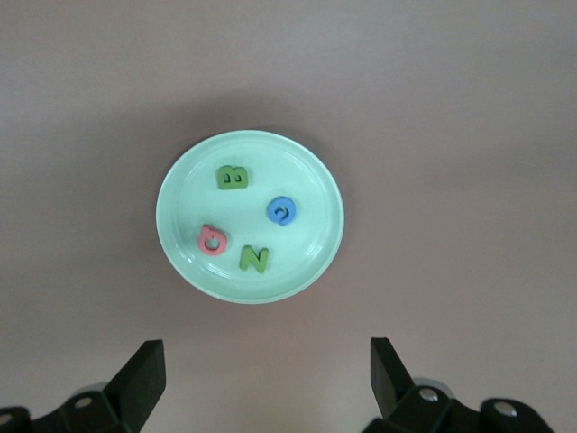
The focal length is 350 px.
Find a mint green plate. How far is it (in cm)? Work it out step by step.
Location: (281, 167)
Edges: (156, 217), (343, 217)
Apparent size = 343 - 156 = 187 px
Actual size ≈ 19.8 cm
Distance from the camera = focal length · actual size / apparent size = 350 · 19.8 / 187 = 37.1 cm
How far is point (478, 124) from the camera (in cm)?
36.9
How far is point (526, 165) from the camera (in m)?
0.388
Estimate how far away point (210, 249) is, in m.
0.399
